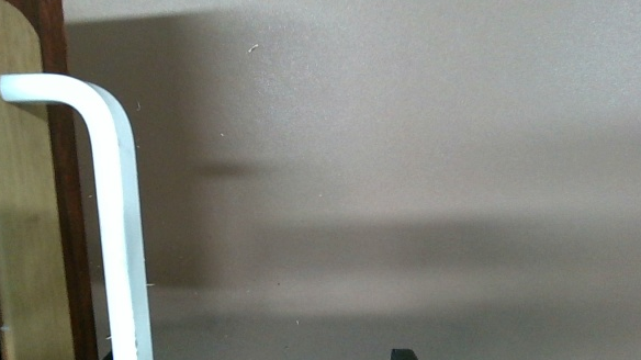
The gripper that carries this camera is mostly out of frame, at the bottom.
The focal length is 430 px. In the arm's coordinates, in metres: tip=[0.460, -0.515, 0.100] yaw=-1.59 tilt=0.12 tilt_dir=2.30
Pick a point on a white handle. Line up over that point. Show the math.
White handle: pixel (103, 113)
Spot straight below the gripper: (292, 265)
Error right in the picture ≈ -0.036 m
Error up in the picture ≈ 0.093 m
Picture right, in the arm's axes = (cos(yaw), sin(yaw)) = (cos(-1.59), sin(-1.59)) = (-0.019, -1.000)
Picture up, in the arm's axes = (-sin(yaw), cos(yaw)) = (1.000, -0.019)
Move = error right × picture right + error up × picture up = -0.036 × (-0.019, -1.000) + 0.093 × (1.000, -0.019) = (0.094, 0.034) m
Goal = tip + move = (0.460, -0.515) + (0.094, 0.034) = (0.554, -0.481) m
Distance to move = √(0.094² + 0.034²) = 0.100 m
Lined up to begin with (within 0.02 m)? 0.100 ≥ 0.02, so no
